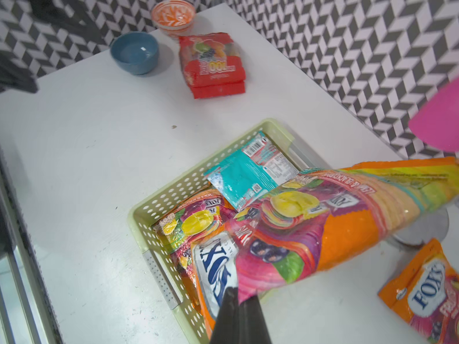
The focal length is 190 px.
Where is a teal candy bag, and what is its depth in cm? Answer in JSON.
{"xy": [256, 168], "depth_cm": 34.6}
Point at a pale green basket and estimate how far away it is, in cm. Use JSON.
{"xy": [156, 205], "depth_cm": 32.9}
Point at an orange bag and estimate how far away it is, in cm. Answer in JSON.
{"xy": [444, 306], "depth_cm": 30.1}
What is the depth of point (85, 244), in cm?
34.7
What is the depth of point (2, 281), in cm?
32.1
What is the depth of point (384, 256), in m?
0.36
